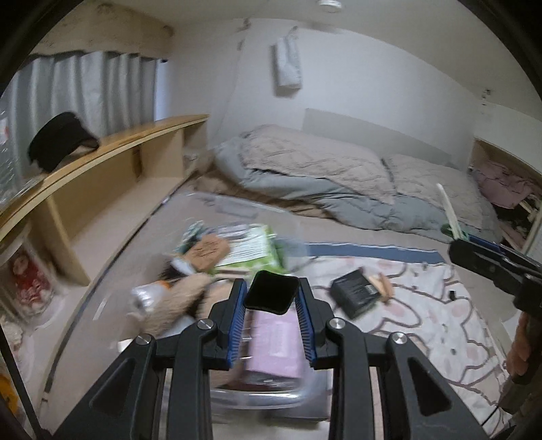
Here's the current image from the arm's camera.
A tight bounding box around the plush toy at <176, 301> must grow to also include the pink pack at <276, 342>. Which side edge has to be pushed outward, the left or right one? Right
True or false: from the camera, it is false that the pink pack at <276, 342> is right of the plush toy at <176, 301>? False
